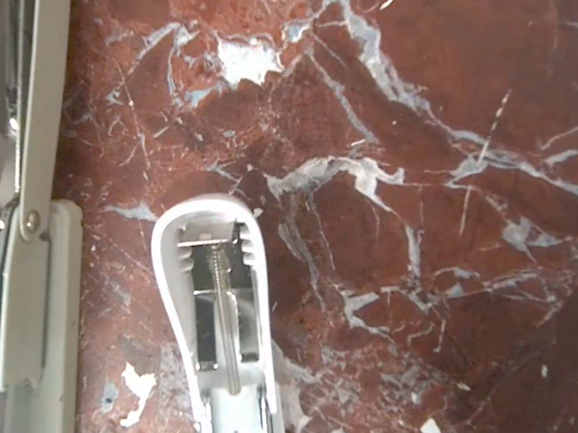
> How far off is the surface at x=244, y=262 from whoever took this picture (mm)?
That's 135 mm.
> quick check: the surface at x=23, y=246 or the surface at x=448, y=155 closer to cam?
Pretty sure it's the surface at x=23, y=246.
> Say the depth of the surface at x=387, y=291. Use mm.
161 mm from the camera.
> How far off is the surface at x=345, y=149 from whoever took this picture (mm)?
Looks like 162 mm.
> Looking at this photo, what's the depth of the surface at x=543, y=4 (mm)?
About 161 mm.
> In this picture, how far from the camera is the surface at x=420, y=181 (mm)?
162 mm or so.
> Tell me the distance between the surface at x=23, y=246 and the surface at x=345, y=149. Use mm.
96 mm
